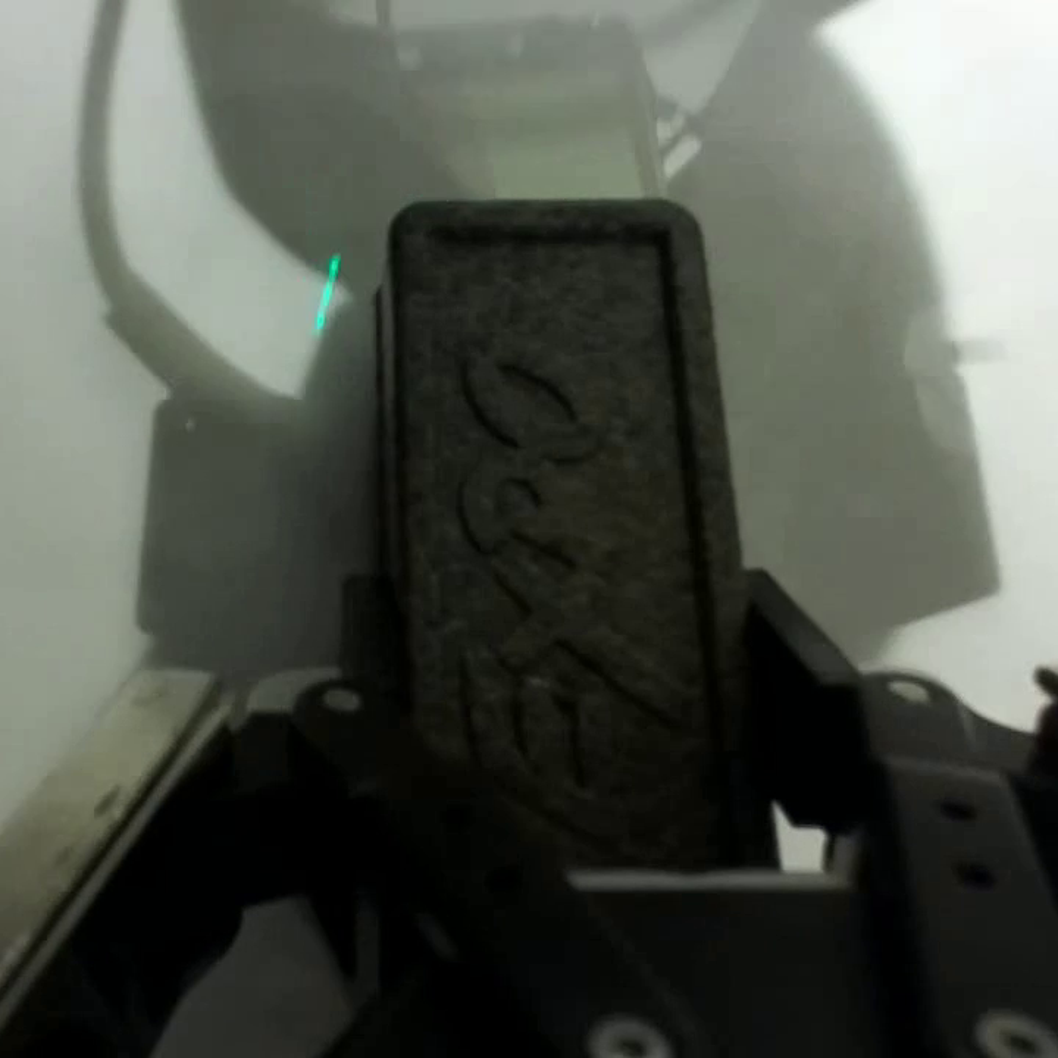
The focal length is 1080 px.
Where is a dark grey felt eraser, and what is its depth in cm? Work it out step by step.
Pixel: (562, 553)
Edge pixels: (386, 555), (735, 518)
Span in the image = √((735 − 386)² + (555 − 518)²) = 351 px
Actual span ≈ 4.9 cm
Depth = focal length × actual span ÷ span in the image = 1080 × 4.9 ÷ 351 = 15.1 cm
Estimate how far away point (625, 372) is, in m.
0.161
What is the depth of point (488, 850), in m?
0.091
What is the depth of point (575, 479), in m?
0.153
